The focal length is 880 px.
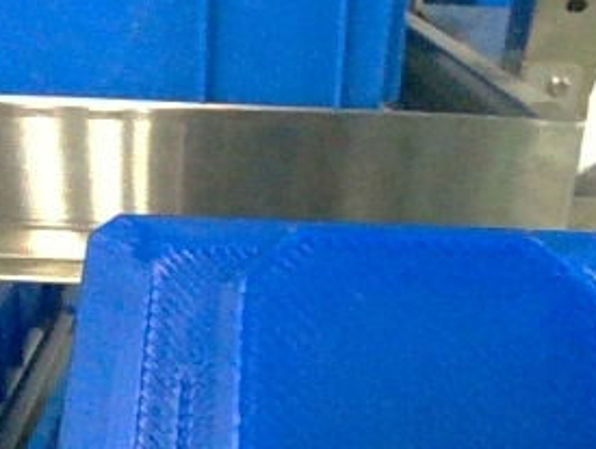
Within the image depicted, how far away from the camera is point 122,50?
16.81 inches

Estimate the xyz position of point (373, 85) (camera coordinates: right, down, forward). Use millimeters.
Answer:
(37, -68, 440)

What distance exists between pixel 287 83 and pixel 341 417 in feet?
1.257

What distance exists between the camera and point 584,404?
64 mm

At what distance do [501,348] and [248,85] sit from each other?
380 mm

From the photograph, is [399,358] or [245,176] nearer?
[399,358]

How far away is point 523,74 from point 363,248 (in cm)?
52.1

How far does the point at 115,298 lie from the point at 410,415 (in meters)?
0.023

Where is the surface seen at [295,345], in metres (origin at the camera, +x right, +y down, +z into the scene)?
(0.000, 0.009, 0.064)

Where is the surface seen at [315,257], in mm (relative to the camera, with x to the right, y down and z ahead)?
(1, 3, 67)

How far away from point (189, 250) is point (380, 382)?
0.017 m

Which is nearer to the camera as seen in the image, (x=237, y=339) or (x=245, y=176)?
(x=237, y=339)

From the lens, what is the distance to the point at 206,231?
7.3cm

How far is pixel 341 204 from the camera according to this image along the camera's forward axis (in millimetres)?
445

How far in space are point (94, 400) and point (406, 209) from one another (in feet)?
1.292

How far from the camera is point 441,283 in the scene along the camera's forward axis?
68 mm

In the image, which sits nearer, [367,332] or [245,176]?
[367,332]

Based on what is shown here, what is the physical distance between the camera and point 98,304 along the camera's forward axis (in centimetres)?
6.5

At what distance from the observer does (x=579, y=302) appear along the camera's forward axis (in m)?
0.067

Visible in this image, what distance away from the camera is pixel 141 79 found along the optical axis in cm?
43.2

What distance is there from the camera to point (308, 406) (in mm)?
62
